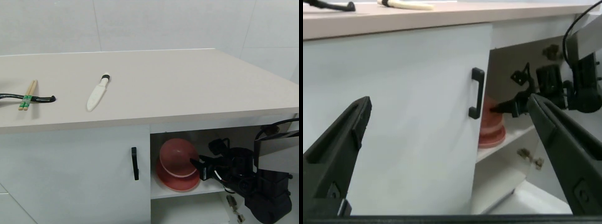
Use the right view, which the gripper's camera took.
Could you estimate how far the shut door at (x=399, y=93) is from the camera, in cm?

28

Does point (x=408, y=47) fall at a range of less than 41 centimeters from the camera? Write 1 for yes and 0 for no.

1

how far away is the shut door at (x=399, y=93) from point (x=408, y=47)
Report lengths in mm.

63

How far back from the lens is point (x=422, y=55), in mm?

284

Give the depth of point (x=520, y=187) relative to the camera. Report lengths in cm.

98

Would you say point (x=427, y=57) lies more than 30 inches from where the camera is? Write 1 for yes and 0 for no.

0

